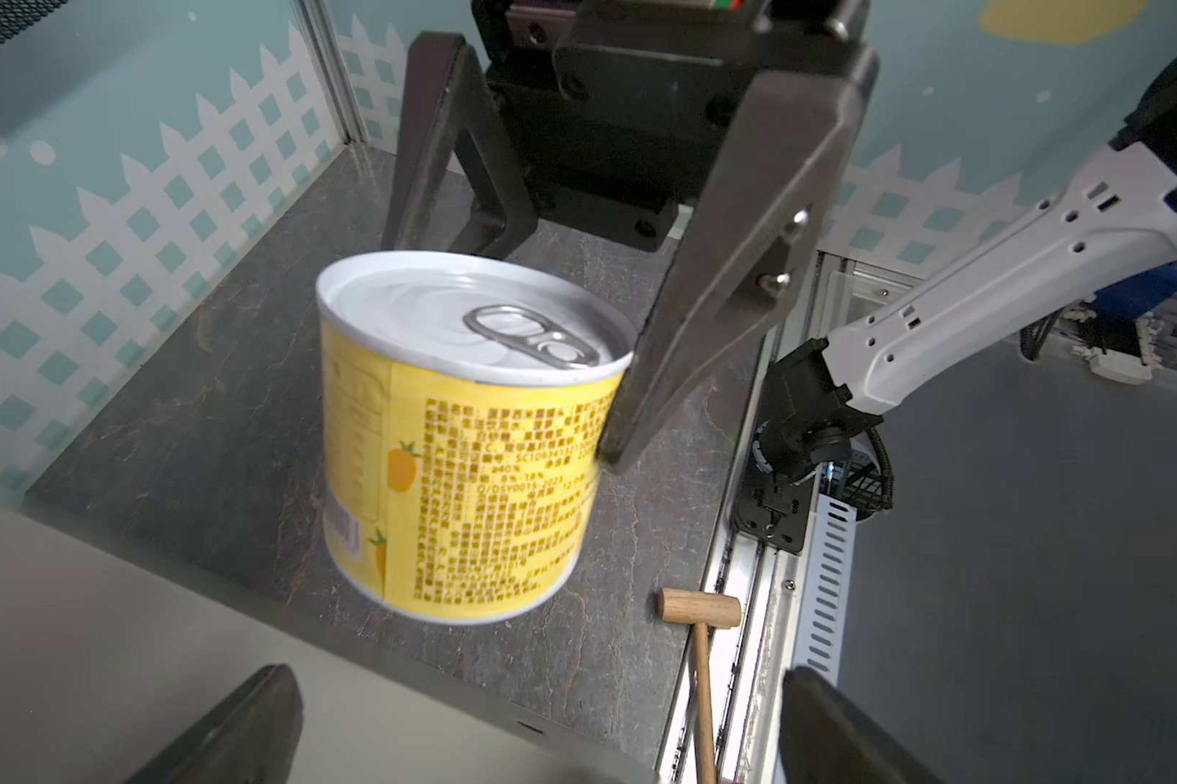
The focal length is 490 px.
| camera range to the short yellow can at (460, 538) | 10.0 centimetres |
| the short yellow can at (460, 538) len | 8.7 centimetres |
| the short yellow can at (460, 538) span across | 5.8 centimetres |
